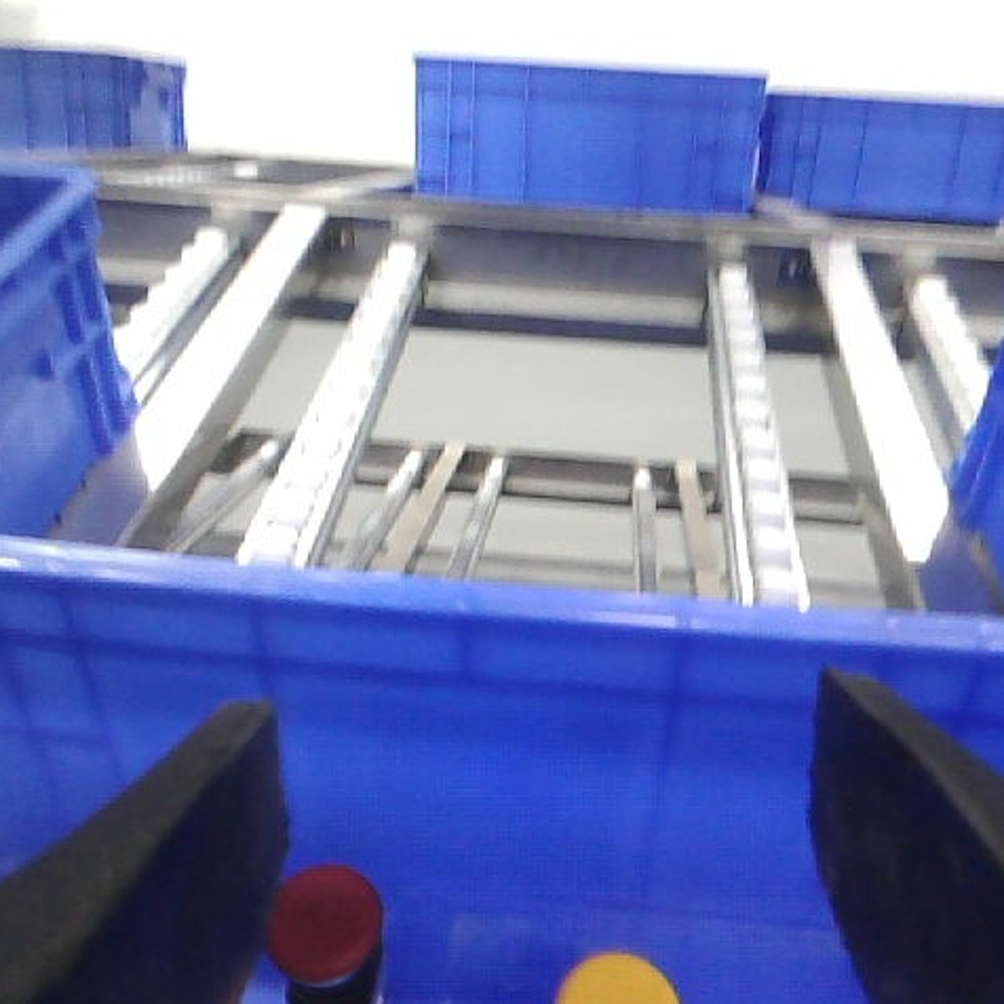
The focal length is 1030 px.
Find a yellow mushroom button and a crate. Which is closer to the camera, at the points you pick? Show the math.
Yellow mushroom button: pixel (612, 981), depth ≈ 31.2 cm
Crate: pixel (511, 131), depth ≈ 114.1 cm
Depths: 31.2 < 114.1
Answer: yellow mushroom button
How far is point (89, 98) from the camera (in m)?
1.557
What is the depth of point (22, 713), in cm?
37.0
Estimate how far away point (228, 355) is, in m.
0.720
